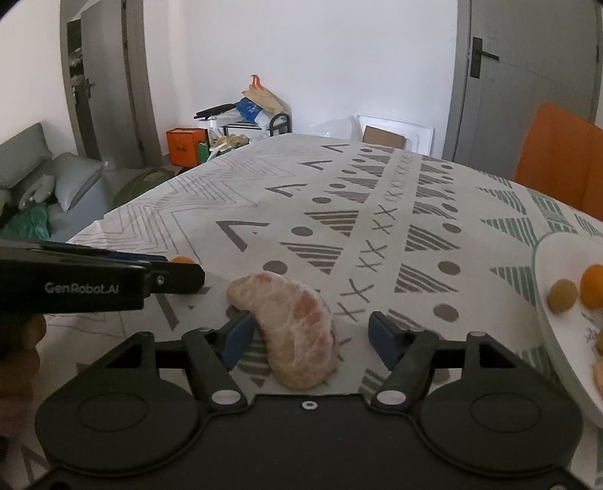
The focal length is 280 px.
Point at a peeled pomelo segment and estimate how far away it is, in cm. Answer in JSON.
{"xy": [292, 330], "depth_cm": 13.1}
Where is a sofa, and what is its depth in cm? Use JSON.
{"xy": [78, 218], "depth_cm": 110.2}
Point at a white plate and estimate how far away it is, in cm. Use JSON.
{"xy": [547, 317], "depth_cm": 11.3}
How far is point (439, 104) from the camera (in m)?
1.284
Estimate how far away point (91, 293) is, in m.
0.085
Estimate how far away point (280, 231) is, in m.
0.240
